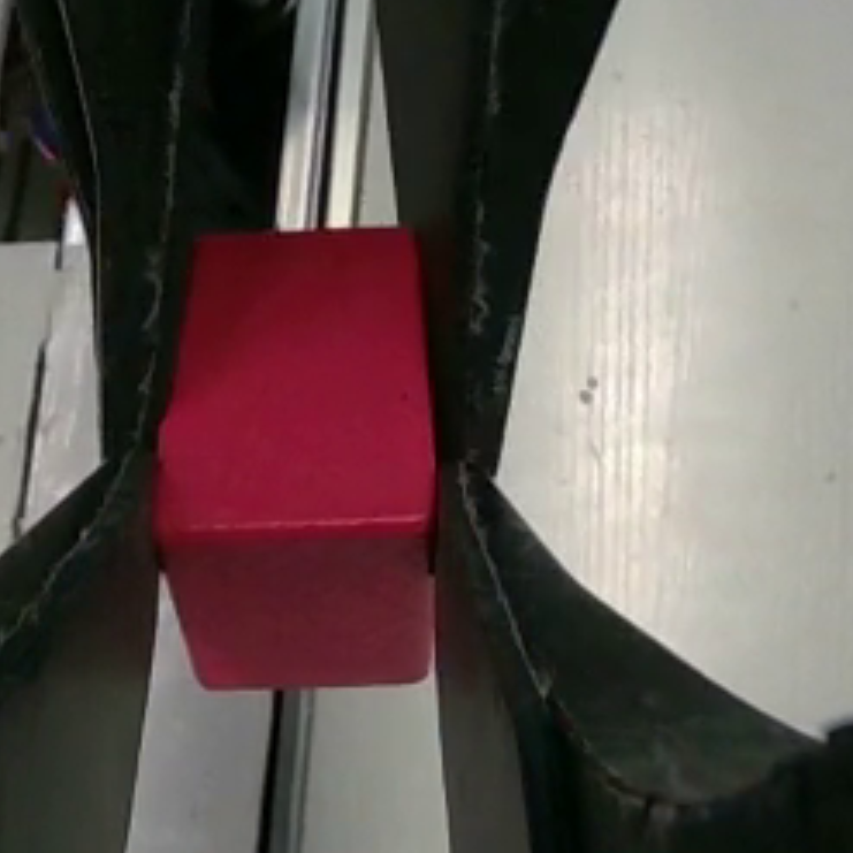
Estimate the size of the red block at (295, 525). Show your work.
Real size ≈ 5.4 cm
Edge pixels: (295, 233), (295, 685)
Size in the image = 685 − 233 = 452 px
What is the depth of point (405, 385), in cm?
14.9
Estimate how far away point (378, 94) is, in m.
0.50
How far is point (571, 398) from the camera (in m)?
0.46
